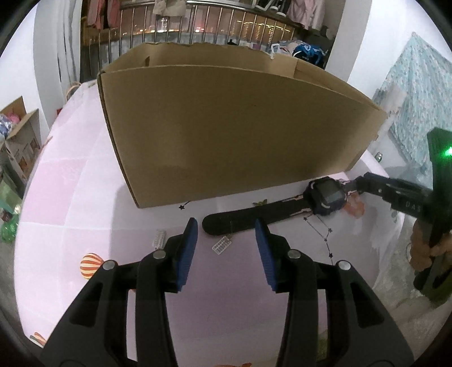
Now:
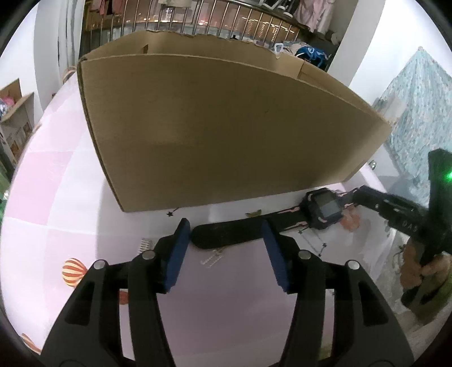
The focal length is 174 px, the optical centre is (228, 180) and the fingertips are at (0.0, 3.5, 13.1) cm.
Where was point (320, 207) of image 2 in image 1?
[323, 194]
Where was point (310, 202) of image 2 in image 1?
[312, 190]
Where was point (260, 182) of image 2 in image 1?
[263, 173]
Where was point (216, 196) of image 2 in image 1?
[223, 190]
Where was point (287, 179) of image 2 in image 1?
[289, 171]
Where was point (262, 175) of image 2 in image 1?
[264, 166]
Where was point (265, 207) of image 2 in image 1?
[271, 196]
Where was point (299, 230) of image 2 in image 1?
[304, 216]
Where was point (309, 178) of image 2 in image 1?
[310, 169]
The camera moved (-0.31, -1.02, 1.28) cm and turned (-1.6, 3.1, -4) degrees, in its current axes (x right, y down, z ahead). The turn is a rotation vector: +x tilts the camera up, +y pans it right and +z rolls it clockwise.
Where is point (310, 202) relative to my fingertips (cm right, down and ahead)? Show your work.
In image 1: (312, 190)
Lens distortion: small
Corrected for the turn = (312, 190) rotated by (1.6, -3.1, 4) degrees = (300, 190)
Parallax in y = 190 - 202 = -12 px
Pixels from centre = 190 - 180 = 10 px
Depth = (focal length · move down - pixels from centre · move ahead) / parallax = (174 · (-1.02) - 10 · 1.28) / (-12) = (-177.48 - 12.8) / (-12) = -190.28 / (-12) = 15.9 cm
Right of the camera ≈ 8.2 cm
Down from the camera ≈ 2.2 cm
From the fingertips = (right, down, depth) - fingertips = (8.2, 2.2, 15.9) - (0.0, 3.5, 13.1) = (8.2, -1.3, 2.8) cm
Would the fingertips close on that exact spot? no
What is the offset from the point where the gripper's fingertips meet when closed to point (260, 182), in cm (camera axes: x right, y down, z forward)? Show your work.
In image 1: (263, 173)
Lens distortion: small
Corrected for the turn = (263, 173) rotated by (1.6, -3.1, 4) degrees = (254, 170)
Parallax in y = 170 - 182 = -12 px
Pixels from centre = 170 - 180 = -10 px
Depth = (focal length · move down - pixels from centre · move ahead) / parallax = (174 · (-1.02) - (-10) · 1.28) / (-12) = (-177.48 - (-12.8)) / (-12) = -164.68 / (-12) = 13.7 cm
Right of the camera = (x - centre x) · depth / focal length = (260 - 228) · 13.7 / 174 = 2.5 cm
Down from the camera = (y - centre y) · depth / focal length = (182 - 180) · 13.7 / 174 = 0.2 cm
From the fingertips = (right, down, depth) - fingertips = (2.5, 0.2, 13.7) - (0.0, 3.5, 13.1) = (2.5, -3.3, 0.6) cm
Would the fingertips close on that exact spot? no
